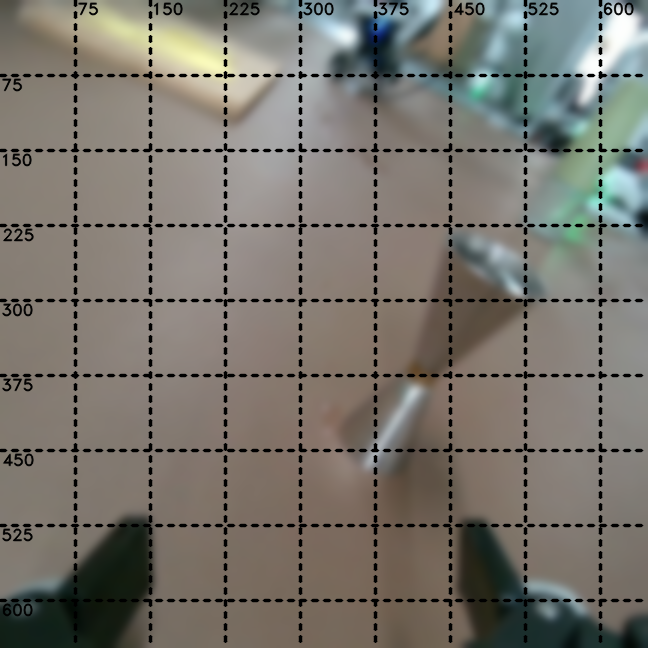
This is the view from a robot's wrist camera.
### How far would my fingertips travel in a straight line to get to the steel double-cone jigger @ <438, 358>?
10.3 centimetres

